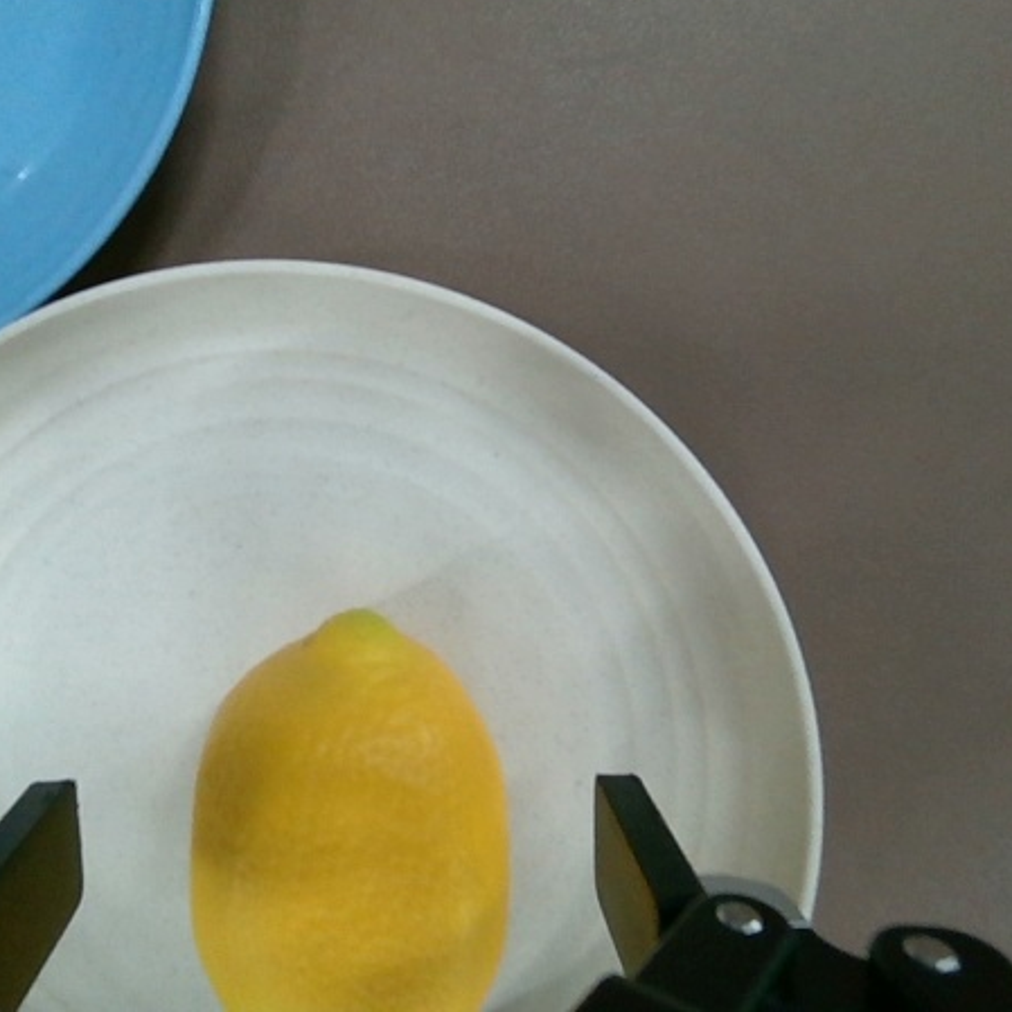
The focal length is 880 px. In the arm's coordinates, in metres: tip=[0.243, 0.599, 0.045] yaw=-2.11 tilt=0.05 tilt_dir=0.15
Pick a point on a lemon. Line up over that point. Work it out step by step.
Lemon: at (348, 812)
Spot straight below the gripper: (338, 792)
Offset right in the picture ≈ 0.002 m
Offset up in the picture ≈ -0.003 m
Picture right, in the arm's axes = (cos(yaw), sin(yaw)) = (cos(-2.11), sin(-2.11)) = (-0.513, -0.858)
Picture up, in the arm's axes = (-sin(yaw), cos(yaw)) = (0.858, -0.513)
Move = offset right * picture right + offset up * picture up = 0.002 * (-0.513, -0.858) + (-0.003) * (0.858, -0.513) = (-0.004, 0.000) m
Goal = tip + move = (0.243, 0.599) + (-0.004, 0.000) = (0.239, 0.599) m
Distance to move = sqrt((-0.004)^2 + 0.000^2) = 0.004 m
Lined up already (within 0.02 m)? 0.004 < 0.02, so yes
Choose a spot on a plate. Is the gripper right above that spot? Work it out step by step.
Plate: at (233, 472)
Spot straight below the gripper: (338, 792)
Offset right in the picture ≈ -0.025 m
Offset up in the picture ≈ 0.057 m
Picture right, in the arm's axes = (cos(yaw), sin(yaw)) = (cos(-2.11), sin(-2.11)) = (-0.513, -0.858)
Picture up, in the arm's axes = (-sin(yaw), cos(yaw)) = (0.858, -0.513)
Move = offset right * picture right + offset up * picture up = -0.025 * (-0.513, -0.858) + 0.057 * (0.858, -0.513) = (0.062, -0.008) m
Goal = tip + move = (0.243, 0.599) + (0.062, -0.008) = (0.305, 0.591) m
Distance to move = sqrt(0.062^2 + (-0.008)^2) = 0.063 m
Lined up (within 0.02 m)? 0.063 >= 0.02, so no
